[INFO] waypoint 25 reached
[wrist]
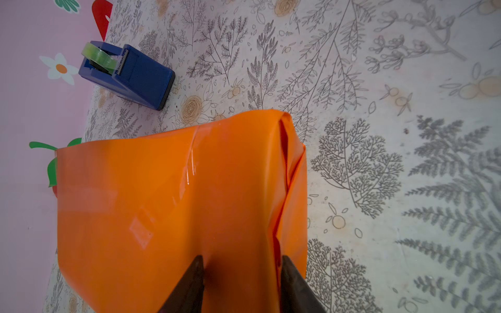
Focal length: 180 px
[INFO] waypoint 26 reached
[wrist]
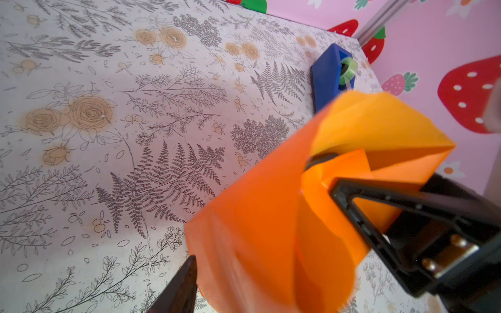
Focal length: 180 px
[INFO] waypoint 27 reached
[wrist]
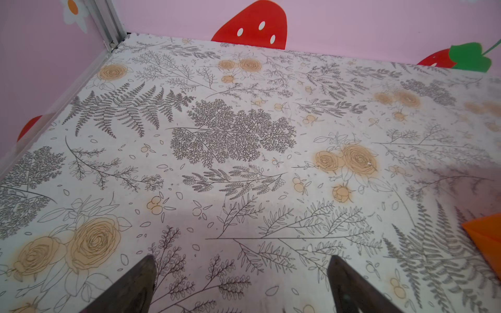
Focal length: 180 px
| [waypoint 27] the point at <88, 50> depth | 31.5 cm. |
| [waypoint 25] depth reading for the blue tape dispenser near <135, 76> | 23.1 cm. |
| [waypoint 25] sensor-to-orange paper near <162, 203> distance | 11.4 cm. |
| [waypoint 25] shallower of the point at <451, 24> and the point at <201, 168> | The point at <201, 168>. |
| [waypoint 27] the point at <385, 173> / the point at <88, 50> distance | 49.9 cm. |
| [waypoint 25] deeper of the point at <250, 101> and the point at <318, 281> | The point at <250, 101>. |
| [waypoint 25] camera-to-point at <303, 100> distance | 16.7 cm. |
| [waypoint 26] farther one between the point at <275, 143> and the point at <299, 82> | The point at <299, 82>. |
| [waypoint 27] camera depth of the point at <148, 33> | 36.8 cm. |
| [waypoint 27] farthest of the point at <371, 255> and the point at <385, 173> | The point at <385, 173>. |
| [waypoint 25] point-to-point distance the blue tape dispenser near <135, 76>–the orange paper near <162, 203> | 19.8 cm. |
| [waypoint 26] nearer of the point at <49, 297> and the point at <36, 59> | The point at <49, 297>. |
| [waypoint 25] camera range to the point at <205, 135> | 10.5 cm. |
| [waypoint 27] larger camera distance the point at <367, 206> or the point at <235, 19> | The point at <235, 19>. |
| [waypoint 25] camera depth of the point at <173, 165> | 11.5 cm. |
